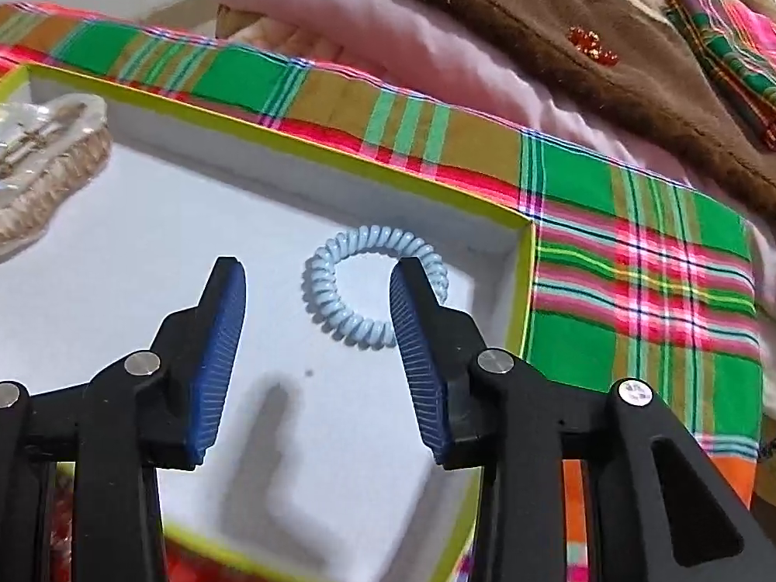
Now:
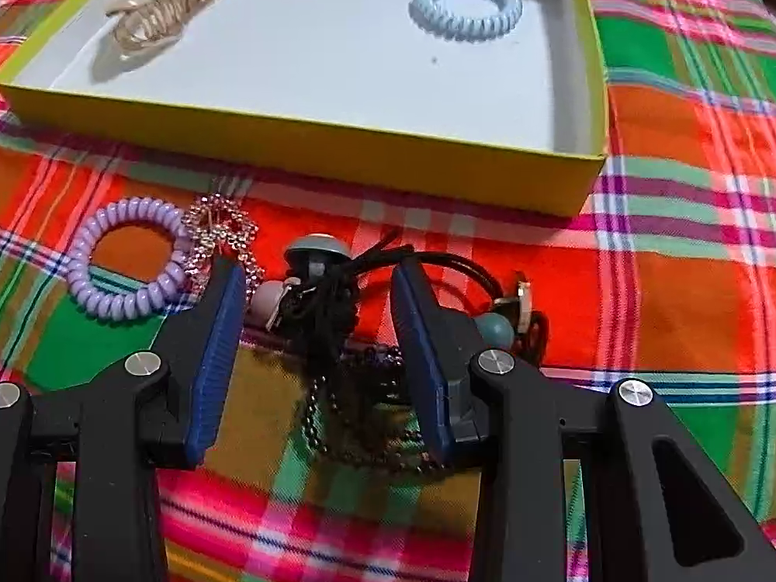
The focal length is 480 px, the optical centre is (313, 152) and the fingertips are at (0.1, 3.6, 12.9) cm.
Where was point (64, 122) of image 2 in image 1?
out of view
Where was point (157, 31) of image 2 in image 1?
[18, 225]
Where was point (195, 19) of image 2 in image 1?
[69, 201]
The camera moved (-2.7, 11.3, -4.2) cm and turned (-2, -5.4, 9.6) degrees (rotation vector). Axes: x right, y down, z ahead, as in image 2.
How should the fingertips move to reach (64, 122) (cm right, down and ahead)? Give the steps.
Same point in image 1: out of view, so can't triangulate
Estimated depth ~ 20.8 cm
Right of the camera ~ -12.0 cm
Down from the camera ~ -1.4 cm
Offset = (right, down, depth) - fingertips = (-12.0, -1.4, 20.8) - (0.1, 3.6, 12.9) = (-12.1, -5.0, 7.9) cm
Is that point where the fingertips would close? no
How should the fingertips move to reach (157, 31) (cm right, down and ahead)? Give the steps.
Same point in image 1: (18, 225)
Lens distortion: too large to triangulate
Estimated depth ~ 23.7 cm
Right of the camera ~ -8.2 cm
Down from the camera ~ -6.4 cm
Offset = (right, down, depth) - fingertips = (-8.2, -6.4, 23.7) - (0.1, 3.6, 12.9) = (-8.3, -10.0, 10.8) cm
Is that point where the fingertips would close? no
